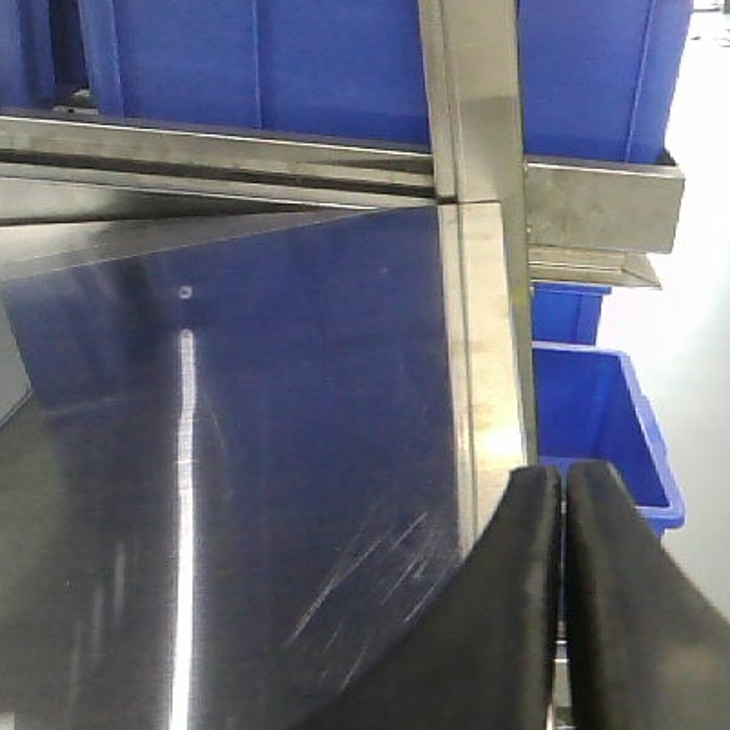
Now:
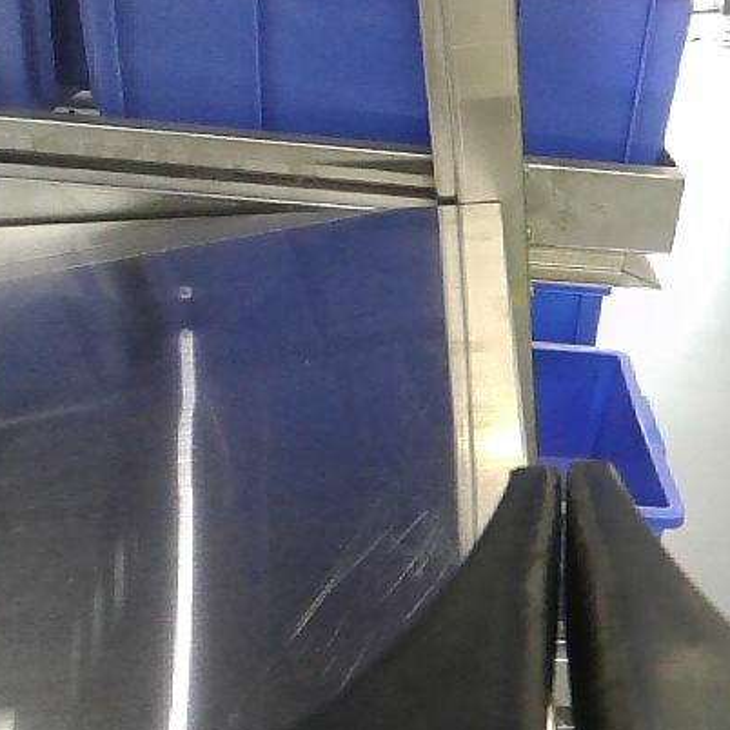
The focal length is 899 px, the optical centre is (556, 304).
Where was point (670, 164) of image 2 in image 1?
[671, 163]
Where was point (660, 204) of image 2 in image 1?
[660, 203]
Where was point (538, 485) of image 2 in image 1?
on the gripper
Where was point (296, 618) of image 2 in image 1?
[295, 620]
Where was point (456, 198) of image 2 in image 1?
[456, 198]
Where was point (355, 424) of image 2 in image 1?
[354, 424]
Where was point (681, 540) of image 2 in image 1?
[682, 540]
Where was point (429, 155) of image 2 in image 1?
[429, 154]
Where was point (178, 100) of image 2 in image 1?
[178, 100]
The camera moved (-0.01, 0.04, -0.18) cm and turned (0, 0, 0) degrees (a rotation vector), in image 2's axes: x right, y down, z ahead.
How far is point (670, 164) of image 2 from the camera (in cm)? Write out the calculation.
In image 1: (671, 163)
Lens distortion: small
Without the rotation = (671, 163) rotated by (0, 0, 0) degrees = (671, 163)
Parallax in x = 671 - 670 = 1 px, too small to triangulate
Depth by eye ≈ 74.5 cm
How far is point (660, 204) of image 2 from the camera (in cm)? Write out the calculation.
In image 1: (660, 203)
Lens distortion: small
Without the rotation = (660, 203) rotated by (0, 0, 0) degrees = (660, 203)
Parallax in y = 203 - 204 = -1 px, too small to triangulate
Depth by eye ≈ 70.9 cm
